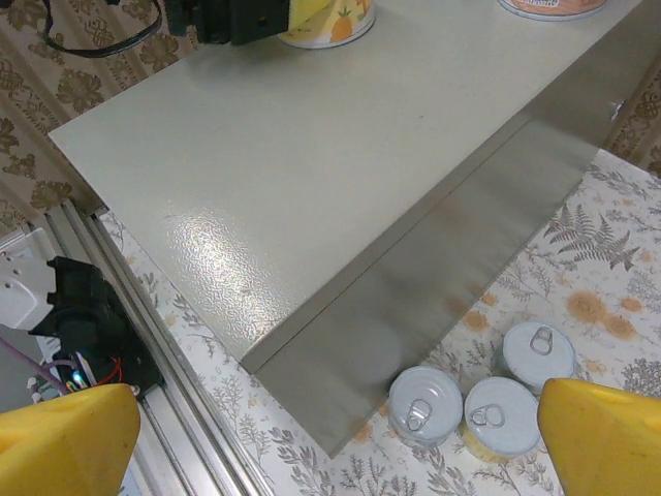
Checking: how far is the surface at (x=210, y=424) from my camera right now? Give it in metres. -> 0.481 metres.
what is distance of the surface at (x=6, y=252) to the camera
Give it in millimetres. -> 663 millimetres.
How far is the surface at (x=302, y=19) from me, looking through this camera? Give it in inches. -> 9.7 inches.
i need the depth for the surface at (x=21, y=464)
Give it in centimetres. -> 6.0 centimetres.
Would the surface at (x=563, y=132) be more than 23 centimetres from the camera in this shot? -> Yes.
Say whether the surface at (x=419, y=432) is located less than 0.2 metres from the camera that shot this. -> No.
